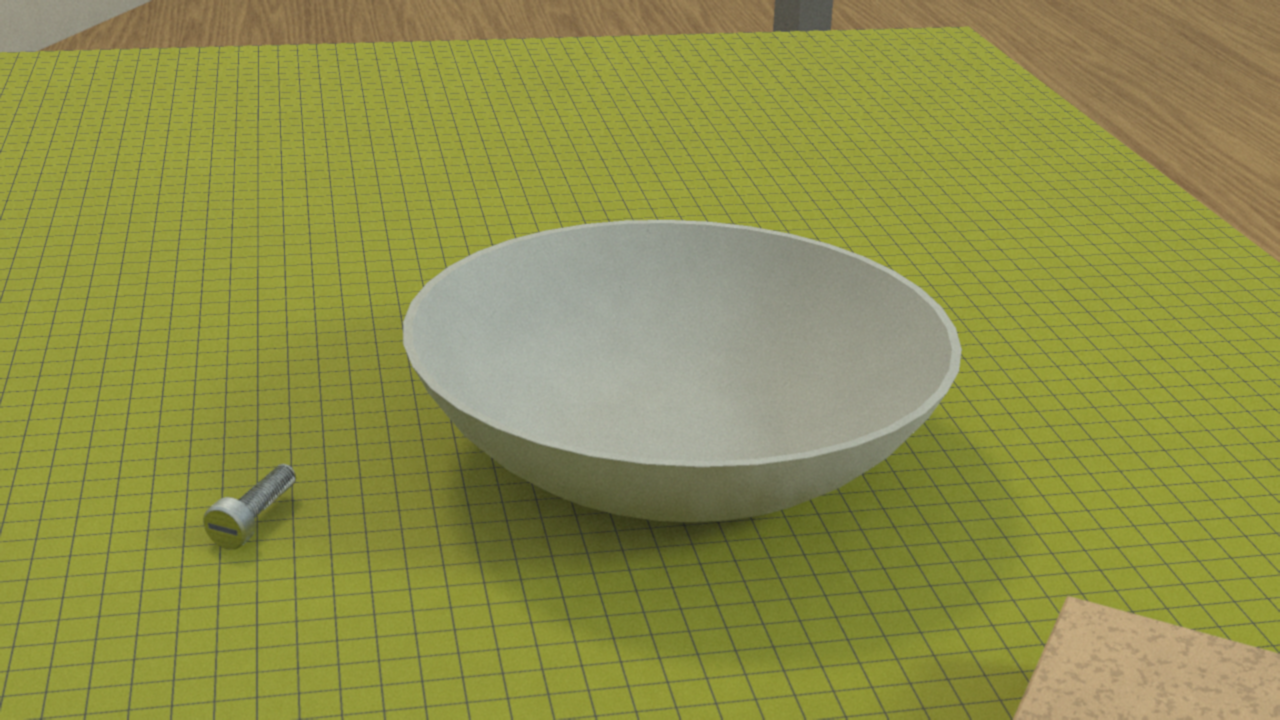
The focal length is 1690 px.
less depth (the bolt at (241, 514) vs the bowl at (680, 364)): bolt
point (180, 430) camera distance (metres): 0.581
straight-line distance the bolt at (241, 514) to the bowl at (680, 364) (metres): 0.181
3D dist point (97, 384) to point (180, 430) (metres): 0.049
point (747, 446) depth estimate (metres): 0.575
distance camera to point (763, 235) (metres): 0.629
